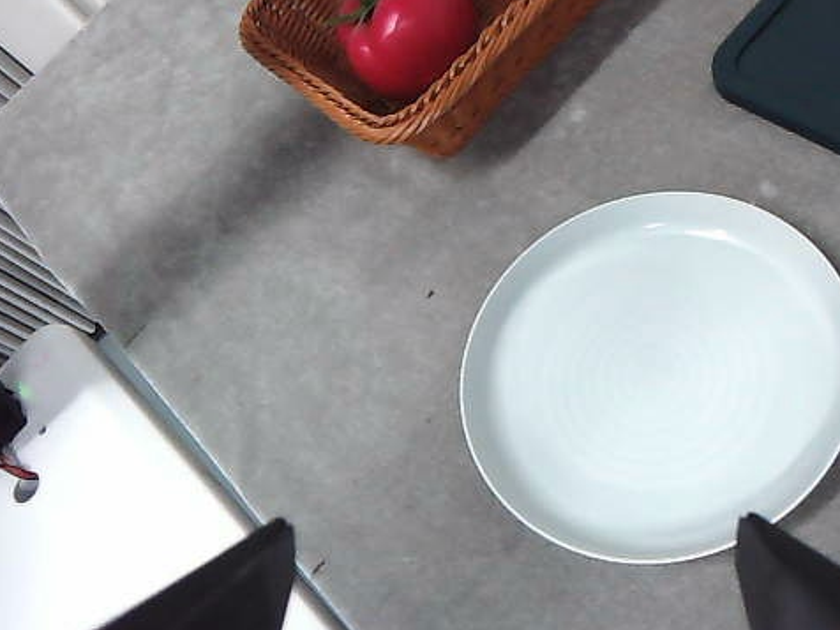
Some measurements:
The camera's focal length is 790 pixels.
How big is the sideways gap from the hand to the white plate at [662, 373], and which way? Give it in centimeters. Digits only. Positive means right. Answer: +7.0
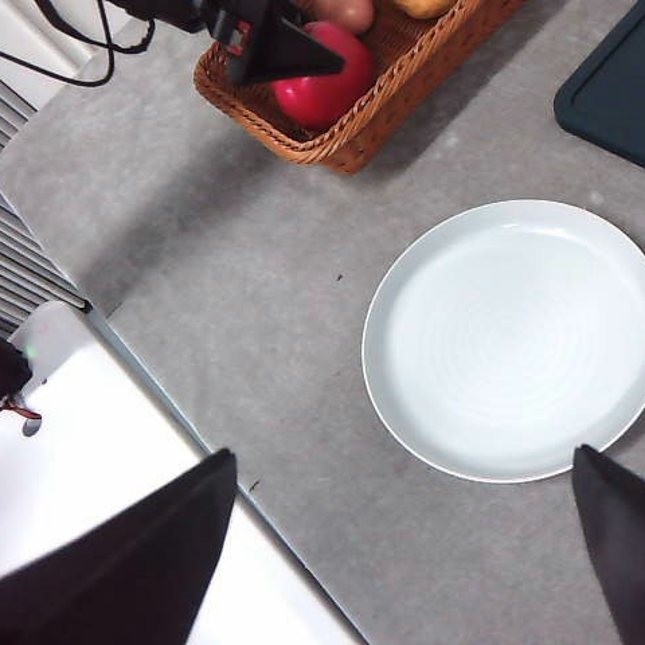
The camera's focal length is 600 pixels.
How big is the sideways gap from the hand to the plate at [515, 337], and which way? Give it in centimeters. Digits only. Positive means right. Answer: +6.9
